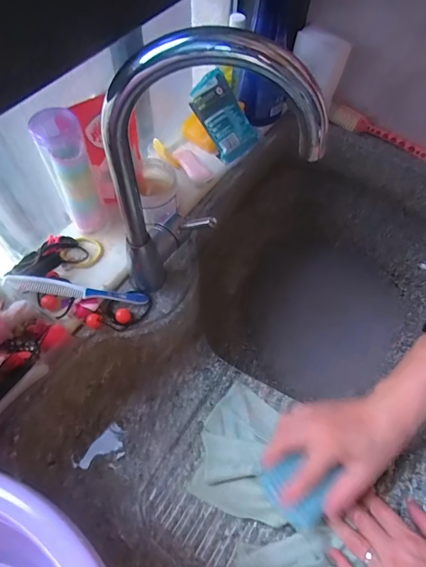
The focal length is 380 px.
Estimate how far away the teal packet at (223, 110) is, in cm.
64.2
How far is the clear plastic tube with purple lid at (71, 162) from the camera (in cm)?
50.8
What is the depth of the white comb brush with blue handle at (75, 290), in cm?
51.0
